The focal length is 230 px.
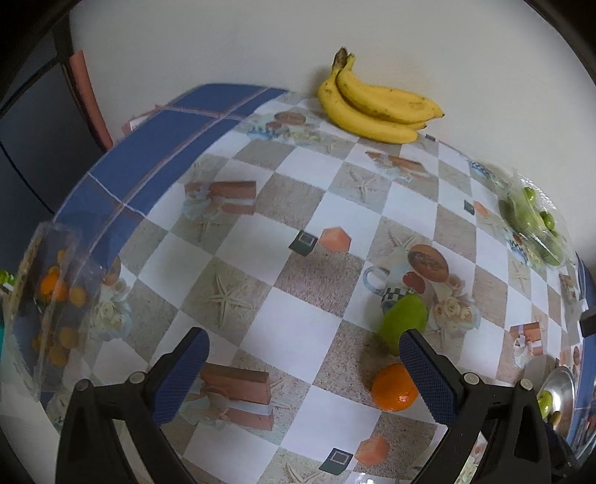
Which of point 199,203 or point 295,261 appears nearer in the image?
point 295,261

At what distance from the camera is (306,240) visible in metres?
0.224

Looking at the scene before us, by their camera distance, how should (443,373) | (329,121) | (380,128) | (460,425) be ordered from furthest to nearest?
1. (329,121)
2. (380,128)
3. (443,373)
4. (460,425)

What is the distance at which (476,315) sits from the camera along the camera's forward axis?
195mm

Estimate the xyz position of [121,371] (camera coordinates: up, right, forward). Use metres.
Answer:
(-0.107, -0.177, 0.153)

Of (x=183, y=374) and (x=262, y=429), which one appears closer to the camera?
(x=183, y=374)

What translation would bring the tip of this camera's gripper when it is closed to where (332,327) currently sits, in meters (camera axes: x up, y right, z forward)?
(-0.021, 0.026, 0.059)

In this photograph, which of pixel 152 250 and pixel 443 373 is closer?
pixel 443 373

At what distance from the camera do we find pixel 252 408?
15.5 cm

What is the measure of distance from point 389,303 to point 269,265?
117 mm

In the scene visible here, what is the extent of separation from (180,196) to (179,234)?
0.058 m

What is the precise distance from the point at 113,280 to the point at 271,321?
0.188 metres

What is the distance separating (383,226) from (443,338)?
0.135 m

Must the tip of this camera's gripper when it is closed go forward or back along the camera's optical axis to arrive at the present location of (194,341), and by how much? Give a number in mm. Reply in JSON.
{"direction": "back", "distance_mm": 41}

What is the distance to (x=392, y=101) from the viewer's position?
26.4 centimetres

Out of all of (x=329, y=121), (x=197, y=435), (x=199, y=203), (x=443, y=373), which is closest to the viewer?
(x=443, y=373)

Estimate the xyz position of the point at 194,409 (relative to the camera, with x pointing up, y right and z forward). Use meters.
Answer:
(-0.125, -0.092, 0.149)

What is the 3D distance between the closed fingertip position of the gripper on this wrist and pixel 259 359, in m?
0.072

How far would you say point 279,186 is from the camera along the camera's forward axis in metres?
0.251

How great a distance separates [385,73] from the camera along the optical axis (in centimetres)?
28.2

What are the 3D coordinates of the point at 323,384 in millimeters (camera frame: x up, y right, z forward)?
(-100, 17, 168)

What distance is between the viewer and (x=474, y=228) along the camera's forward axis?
9.61 inches

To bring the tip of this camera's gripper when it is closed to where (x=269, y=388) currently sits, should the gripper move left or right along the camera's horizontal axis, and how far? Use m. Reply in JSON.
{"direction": "left", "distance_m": 0.027}

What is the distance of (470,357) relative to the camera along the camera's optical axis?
17.6 centimetres

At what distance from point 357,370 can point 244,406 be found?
0.099 m

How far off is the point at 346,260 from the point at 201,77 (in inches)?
23.51

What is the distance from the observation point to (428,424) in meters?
0.149
